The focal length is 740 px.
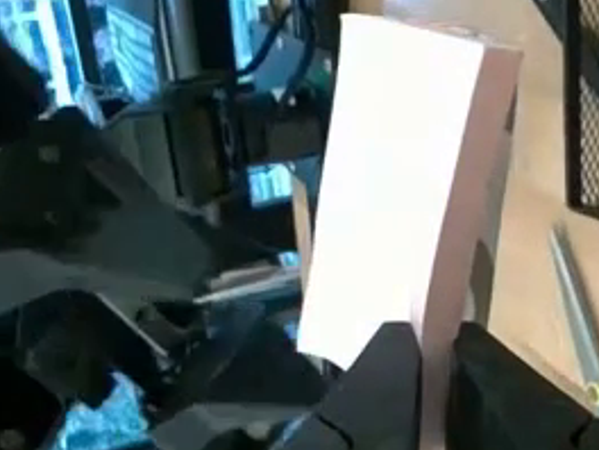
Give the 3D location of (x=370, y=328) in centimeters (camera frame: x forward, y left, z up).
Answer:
(11.4, -1.1, -1.6)

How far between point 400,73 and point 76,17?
2.935 metres

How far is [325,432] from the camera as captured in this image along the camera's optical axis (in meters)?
0.069

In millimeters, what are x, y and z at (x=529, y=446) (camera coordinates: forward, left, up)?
(67, -22, -21)

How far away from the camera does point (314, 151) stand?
57.1 cm

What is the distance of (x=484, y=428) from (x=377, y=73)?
6.3 centimetres

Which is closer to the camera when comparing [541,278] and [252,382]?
[252,382]

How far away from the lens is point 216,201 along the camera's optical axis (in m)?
0.543

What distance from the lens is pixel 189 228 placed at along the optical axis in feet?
0.632

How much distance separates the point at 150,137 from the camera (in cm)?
51.3

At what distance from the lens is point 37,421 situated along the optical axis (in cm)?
24.8

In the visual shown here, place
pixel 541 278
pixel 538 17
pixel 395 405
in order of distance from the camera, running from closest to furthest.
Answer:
pixel 395 405, pixel 538 17, pixel 541 278

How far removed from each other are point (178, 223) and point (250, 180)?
365 mm

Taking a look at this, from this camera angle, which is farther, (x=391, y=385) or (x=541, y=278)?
(x=541, y=278)

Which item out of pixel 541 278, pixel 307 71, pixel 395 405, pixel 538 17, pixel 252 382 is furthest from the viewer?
pixel 307 71

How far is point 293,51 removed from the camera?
57.0 centimetres

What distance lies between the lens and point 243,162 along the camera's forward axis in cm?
54.6

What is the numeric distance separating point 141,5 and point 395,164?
0.851m

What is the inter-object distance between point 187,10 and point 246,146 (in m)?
0.302

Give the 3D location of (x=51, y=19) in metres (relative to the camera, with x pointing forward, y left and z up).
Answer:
(2.804, 0.911, 0.760)

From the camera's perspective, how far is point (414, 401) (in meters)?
0.076

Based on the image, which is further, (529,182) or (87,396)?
(529,182)

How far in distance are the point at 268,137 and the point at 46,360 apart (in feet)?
1.075
